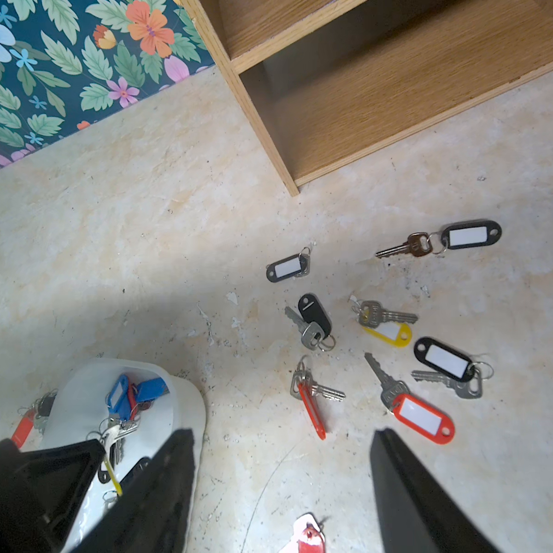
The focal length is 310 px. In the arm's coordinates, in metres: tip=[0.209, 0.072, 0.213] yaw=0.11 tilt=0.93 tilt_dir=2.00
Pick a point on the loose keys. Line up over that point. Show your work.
Loose keys: at (386, 331)
Going straight down, the gripper lands at: (365, 426)
Offset right in the picture ≈ 0.027 m
Offset up in the picture ≈ 0.075 m
Picture right, in the arm's axes = (cos(yaw), sin(yaw)) = (cos(0.11), sin(0.11)) = (0.994, 0.110)
Picture up, in the arm's axes = (-sin(yaw), cos(yaw)) = (-0.110, 0.994)
Move = offset right × picture right + offset up × picture up = 0.027 × (0.994, 0.110) + 0.075 × (-0.110, 0.994) = (0.019, 0.078) m
Goal = tip + move = (0.209, 0.072) + (0.019, 0.078) = (0.228, 0.150) m
Distance to move = √(0.019² + 0.078²) = 0.080 m
Already lined up (within 0.02 m)? 0.080 ≥ 0.02, so no
